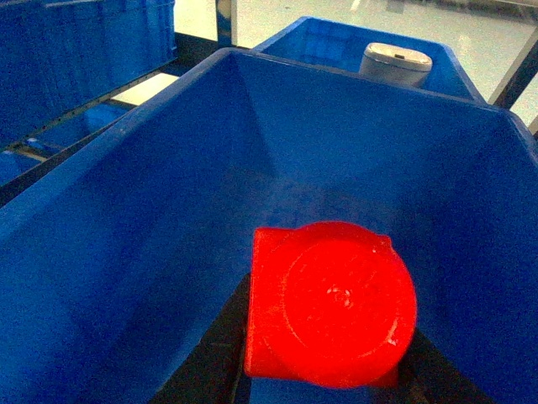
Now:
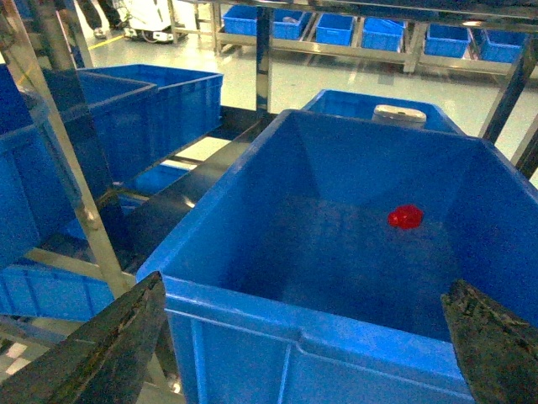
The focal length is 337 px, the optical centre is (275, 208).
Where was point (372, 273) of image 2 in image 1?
hidden
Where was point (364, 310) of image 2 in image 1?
hidden
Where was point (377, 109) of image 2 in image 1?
[368, 50]
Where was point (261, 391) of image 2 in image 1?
out of view
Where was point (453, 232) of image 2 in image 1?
[445, 238]
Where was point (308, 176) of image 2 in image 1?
[259, 145]
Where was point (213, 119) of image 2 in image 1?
[162, 50]
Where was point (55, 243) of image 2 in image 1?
out of view
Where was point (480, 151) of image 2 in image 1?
[500, 129]
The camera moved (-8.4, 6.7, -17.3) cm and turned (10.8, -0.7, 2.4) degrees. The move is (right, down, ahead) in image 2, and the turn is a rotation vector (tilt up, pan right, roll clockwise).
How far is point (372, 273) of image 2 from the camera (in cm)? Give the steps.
Match in image 1: hidden, so can't triangulate
Estimated depth ≈ 51.4 cm
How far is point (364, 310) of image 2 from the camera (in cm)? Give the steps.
Match in image 1: hidden, so can't triangulate
Estimated depth ≈ 45.0 cm
